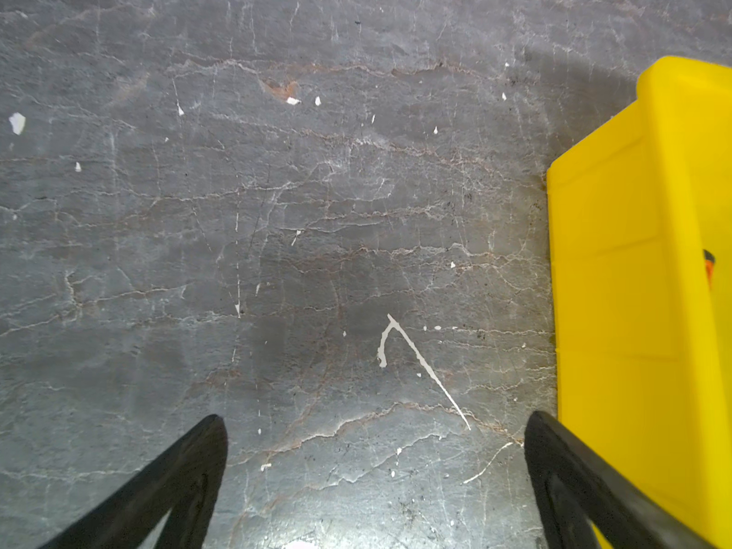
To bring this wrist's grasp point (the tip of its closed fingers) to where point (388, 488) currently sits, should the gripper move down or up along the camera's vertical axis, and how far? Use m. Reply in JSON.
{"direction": "down", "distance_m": 0.048}

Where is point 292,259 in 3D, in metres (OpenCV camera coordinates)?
(-0.038, -0.008, 0.161)

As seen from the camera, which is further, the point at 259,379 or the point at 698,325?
the point at 259,379

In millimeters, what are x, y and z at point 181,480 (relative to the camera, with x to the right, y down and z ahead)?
(-45, 47, 79)

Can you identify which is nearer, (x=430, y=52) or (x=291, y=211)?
(x=291, y=211)

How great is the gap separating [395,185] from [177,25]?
147mm

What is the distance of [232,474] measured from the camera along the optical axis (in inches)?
5.58

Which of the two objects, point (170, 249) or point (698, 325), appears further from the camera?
point (170, 249)

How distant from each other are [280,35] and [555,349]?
236 mm

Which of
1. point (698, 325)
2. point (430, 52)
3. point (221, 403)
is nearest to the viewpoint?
point (698, 325)

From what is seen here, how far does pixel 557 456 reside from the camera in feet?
0.257

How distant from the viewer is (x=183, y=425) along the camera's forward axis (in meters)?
0.142

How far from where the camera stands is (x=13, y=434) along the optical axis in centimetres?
13.3

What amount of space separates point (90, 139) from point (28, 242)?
5.3 cm

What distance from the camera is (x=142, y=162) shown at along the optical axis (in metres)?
0.158

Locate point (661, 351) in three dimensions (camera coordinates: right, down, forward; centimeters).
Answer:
(11.3, 2.7, 11.4)

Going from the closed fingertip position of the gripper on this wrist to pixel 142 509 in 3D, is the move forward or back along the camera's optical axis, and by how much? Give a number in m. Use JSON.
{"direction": "back", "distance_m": 0.029}

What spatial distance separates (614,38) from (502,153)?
0.476 feet

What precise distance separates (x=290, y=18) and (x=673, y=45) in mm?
301

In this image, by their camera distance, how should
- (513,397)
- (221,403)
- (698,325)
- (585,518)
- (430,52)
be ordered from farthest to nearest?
(430,52), (513,397), (221,403), (698,325), (585,518)

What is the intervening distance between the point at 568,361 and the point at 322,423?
13.1 centimetres

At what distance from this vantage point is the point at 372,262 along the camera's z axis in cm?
16.7

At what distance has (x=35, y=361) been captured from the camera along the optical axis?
0.452 feet

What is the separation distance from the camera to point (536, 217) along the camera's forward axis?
7.38 inches

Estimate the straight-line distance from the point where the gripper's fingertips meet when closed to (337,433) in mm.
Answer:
62

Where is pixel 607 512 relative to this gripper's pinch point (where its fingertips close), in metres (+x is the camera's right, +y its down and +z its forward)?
(0.047, -0.003, -0.033)

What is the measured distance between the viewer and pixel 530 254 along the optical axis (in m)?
0.183
